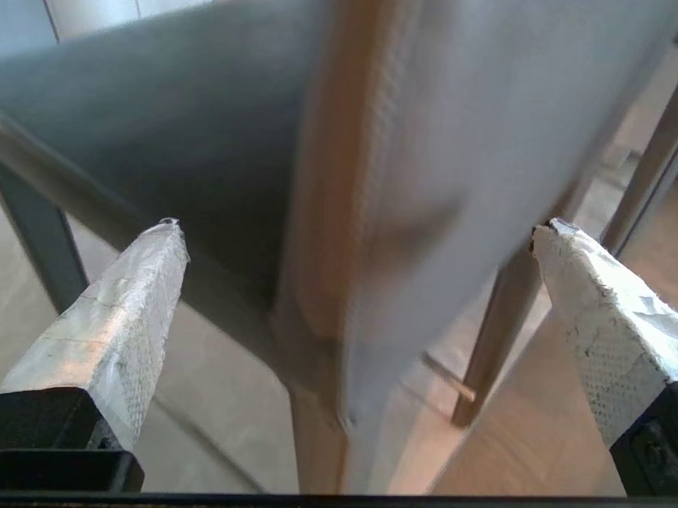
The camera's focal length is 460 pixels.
> Find the depth of pixel (27, 90). Measure in inches. A rough figure will do.
13 inches
> Which is nearer in depth, pixel (532, 443) or pixel (377, 94)?
pixel (377, 94)
> I'd like to know the distance between pixel (96, 132) and pixel (27, 90). Measure in inches. A rough figure will do.
4 inches
> In three-dimensional space, how far apart are pixel (532, 443) and pixel (229, 387)? Measure in inches. A rough figure will do.
20 inches
> Estimate depth: pixel (229, 387). Measure in inches. A rough figure will do.
31 inches
> Give me the depth of pixel (96, 132). Measure in inches. A rough figure will do.
12 inches
> How far back from the lens is pixel (46, 385)? Measure in inches. A rough figure will do.
3 inches
> Compute the depth of pixel (327, 167) in camera coordinates. Measure in inches. A rough figure will do.
5 inches
